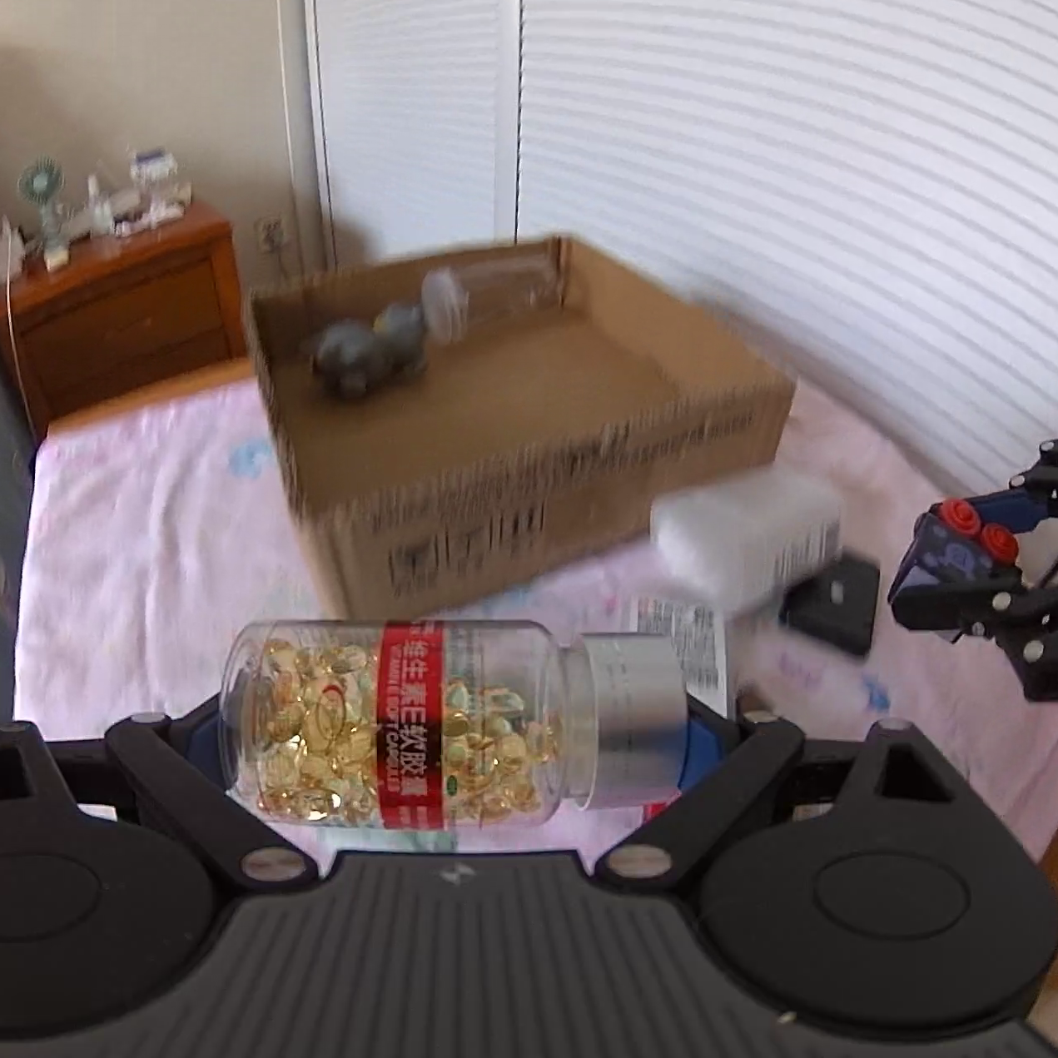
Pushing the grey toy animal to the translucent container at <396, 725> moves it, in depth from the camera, closer
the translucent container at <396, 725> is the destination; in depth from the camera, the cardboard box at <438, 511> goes closer
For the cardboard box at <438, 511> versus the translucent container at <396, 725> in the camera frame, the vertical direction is up.
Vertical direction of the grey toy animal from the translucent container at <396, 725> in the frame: up
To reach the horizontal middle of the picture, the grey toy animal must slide right.
